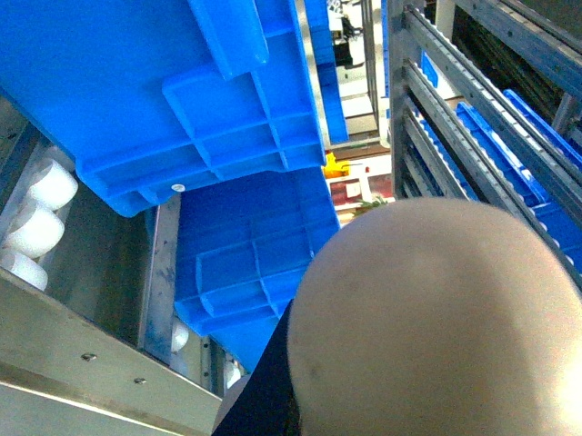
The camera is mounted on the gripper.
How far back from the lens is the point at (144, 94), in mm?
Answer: 209
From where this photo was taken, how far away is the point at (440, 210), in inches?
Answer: 2.8
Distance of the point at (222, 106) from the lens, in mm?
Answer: 222
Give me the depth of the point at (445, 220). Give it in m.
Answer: 0.069
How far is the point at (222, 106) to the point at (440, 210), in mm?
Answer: 182
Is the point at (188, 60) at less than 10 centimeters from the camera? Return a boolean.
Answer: False
